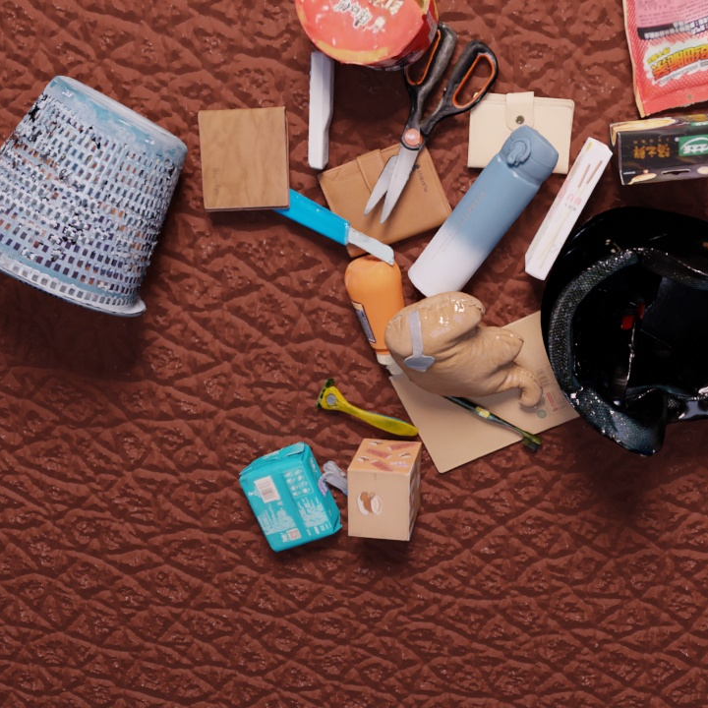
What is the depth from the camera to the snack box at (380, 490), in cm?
112.7
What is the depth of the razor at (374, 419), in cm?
113.0
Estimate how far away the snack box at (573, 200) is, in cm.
100.8
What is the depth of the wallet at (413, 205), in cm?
104.0
